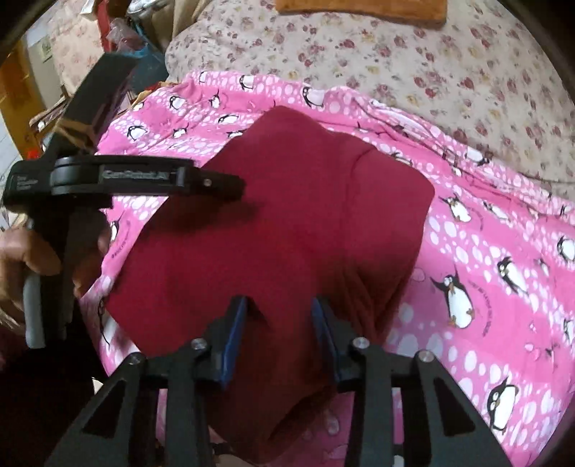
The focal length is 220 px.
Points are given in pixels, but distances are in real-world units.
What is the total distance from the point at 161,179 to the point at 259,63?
531 mm

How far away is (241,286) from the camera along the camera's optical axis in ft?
0.418

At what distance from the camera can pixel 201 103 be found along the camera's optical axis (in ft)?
1.573

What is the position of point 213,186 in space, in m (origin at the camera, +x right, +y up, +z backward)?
(-0.043, 0.040, -0.140)

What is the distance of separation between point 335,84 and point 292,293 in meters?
0.417

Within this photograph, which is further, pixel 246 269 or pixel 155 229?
pixel 155 229

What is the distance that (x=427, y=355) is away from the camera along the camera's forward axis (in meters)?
0.061

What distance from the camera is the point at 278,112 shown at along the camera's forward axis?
0.701 ft

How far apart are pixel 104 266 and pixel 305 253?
239mm

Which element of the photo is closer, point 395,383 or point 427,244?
point 395,383

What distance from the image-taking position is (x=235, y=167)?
0.587ft

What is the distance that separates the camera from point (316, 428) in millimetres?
102

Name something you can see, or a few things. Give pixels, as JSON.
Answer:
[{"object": "pink sheet", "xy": [502, 272]}, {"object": "orange-brown mat", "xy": [360, 7]}]

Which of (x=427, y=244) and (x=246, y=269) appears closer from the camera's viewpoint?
(x=246, y=269)

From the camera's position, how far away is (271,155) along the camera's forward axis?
0.174 m

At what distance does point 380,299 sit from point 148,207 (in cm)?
27.2

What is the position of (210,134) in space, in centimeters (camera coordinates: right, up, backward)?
(-13.3, 22.2, -38.5)

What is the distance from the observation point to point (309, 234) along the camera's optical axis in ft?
0.443
